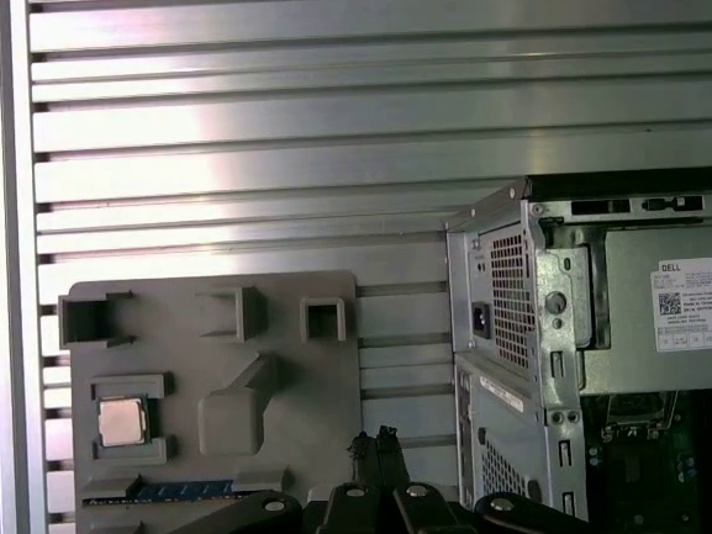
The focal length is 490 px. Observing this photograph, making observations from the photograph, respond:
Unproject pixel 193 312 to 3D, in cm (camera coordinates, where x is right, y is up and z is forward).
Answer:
(-12.4, -3.5, 36.8)

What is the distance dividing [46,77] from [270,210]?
208mm

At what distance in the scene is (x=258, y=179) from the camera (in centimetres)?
38.0

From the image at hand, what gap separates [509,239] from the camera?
282 mm

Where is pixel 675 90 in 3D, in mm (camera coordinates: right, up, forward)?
(259, 143, 395)

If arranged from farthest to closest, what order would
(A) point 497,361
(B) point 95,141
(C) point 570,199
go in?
(B) point 95,141
(A) point 497,361
(C) point 570,199

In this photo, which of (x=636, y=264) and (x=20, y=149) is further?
(x=20, y=149)

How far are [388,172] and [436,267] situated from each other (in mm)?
83

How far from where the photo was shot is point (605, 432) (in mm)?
363

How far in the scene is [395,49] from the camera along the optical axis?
38.7cm

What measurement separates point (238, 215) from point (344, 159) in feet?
0.307

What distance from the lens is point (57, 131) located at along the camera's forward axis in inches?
14.79

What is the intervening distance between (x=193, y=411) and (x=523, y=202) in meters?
0.282

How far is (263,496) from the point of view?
10.8 cm

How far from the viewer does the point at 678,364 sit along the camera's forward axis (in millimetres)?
227

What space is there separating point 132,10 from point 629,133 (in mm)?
410

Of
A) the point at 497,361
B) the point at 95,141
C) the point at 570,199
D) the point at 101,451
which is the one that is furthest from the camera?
the point at 95,141

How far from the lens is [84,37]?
37.9 cm

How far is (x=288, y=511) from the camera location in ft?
0.334

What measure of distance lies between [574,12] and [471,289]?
0.242 m

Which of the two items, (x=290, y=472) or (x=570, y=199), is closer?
(x=570, y=199)

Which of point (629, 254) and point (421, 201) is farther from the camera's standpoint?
point (421, 201)

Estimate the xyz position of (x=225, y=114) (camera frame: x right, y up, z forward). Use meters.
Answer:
(-0.103, 0.120, 0.381)
